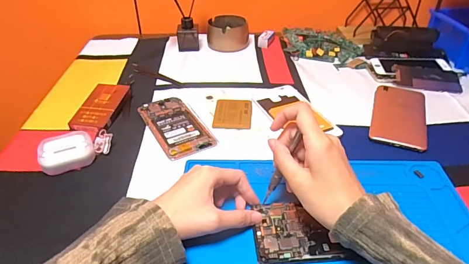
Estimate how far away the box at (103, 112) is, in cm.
55.2
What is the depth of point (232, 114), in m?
0.539
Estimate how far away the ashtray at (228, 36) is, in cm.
76.2
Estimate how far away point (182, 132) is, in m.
0.524
